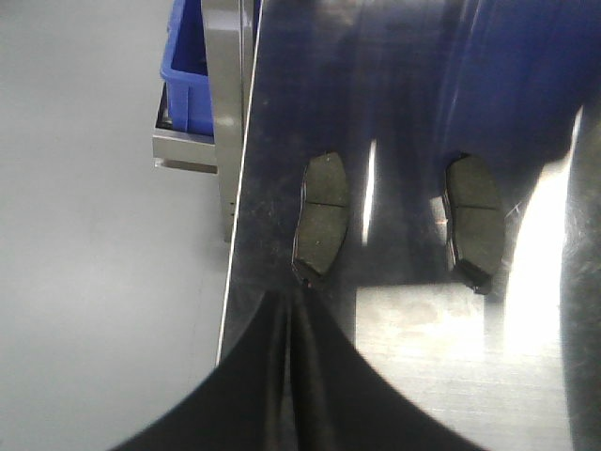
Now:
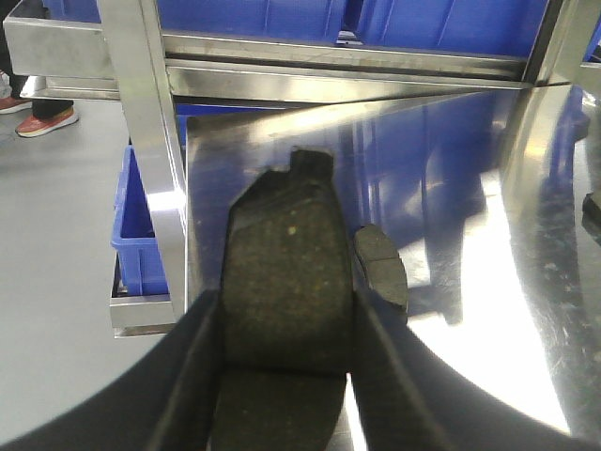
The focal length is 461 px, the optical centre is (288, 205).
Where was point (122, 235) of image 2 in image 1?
[172, 66]
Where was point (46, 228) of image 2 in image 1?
[95, 25]
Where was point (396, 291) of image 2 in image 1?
[487, 255]
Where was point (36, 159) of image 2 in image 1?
out of view
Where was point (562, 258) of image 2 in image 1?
out of view
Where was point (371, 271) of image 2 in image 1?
[461, 219]
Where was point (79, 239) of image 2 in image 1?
[128, 44]
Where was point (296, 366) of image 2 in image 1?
moved
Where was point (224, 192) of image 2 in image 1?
[301, 66]
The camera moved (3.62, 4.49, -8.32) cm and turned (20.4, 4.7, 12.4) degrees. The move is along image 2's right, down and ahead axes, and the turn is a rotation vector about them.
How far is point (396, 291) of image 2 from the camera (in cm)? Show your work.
Match in image 1: (487, 255)
Lens distortion: small
With the camera's turn undone = (487, 255) rotated by (-20.4, -4.7, -12.4) degrees = (484, 384)
Disparity in y = 384 - 291 = 93 px
Pixels from centre = 384 - 205 = 179 px
Depth = (focal length · move down - pixels from centre · move ahead) / disparity = (461 · 4.49 - 179 · (-8.32)) / 93 = (2069.89 - (-1489.28)) / 93 = 3559.17 / 93 = 38.3 cm
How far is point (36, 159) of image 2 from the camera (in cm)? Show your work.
Match in image 1: out of view, so can't triangulate
Estimated depth ≈ 206.0 cm
